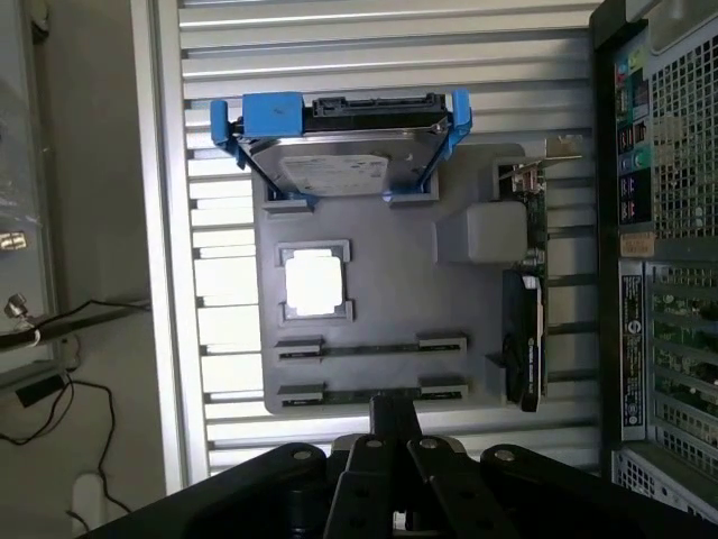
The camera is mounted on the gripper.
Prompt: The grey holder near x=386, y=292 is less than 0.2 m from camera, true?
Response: Nope.

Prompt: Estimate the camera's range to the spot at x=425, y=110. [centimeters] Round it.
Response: Maybe 20 cm.

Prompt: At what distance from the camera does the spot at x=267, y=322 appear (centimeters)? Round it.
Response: Depth: 35 cm.

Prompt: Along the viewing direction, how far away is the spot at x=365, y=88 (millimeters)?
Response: Maybe 357 mm.

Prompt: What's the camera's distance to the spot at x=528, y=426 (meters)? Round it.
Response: The depth is 0.36 m.

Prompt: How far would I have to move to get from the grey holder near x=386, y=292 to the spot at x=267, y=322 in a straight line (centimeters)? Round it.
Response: ~10 cm

